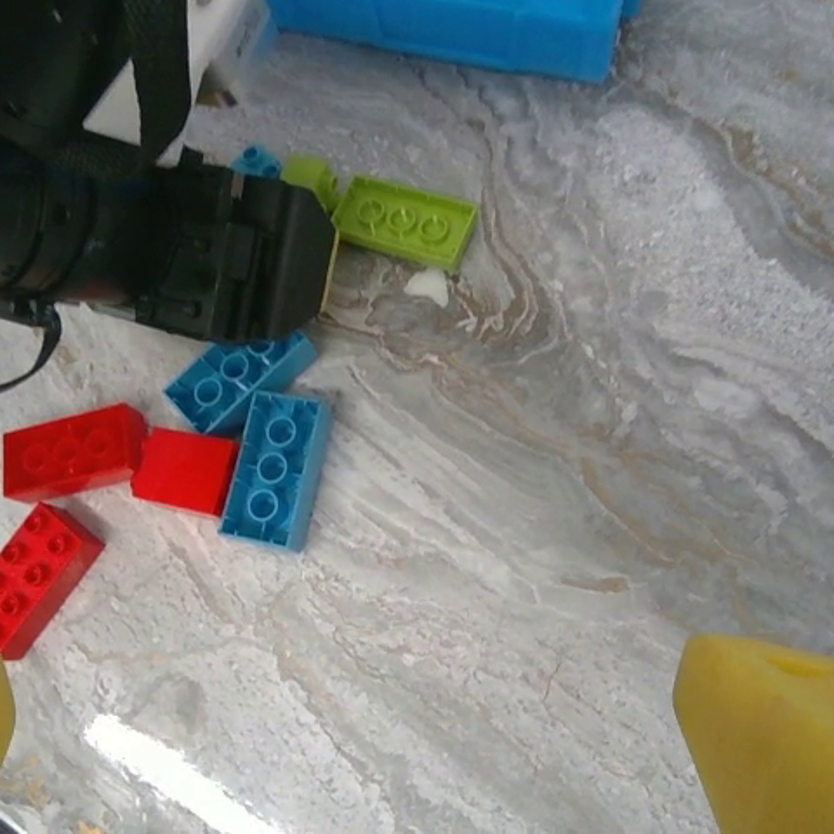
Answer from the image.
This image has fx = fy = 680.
Distance from the fingertips to the yellow-green lego located at x=400, y=221: 26 centimetres.
Along the gripper's pointing direction, the small blue brick located at x=270, y=504 lies ahead of the fingertips by 17 centimetres.
To center on the small blue brick located at x=270, y=504, the arm must translate left.
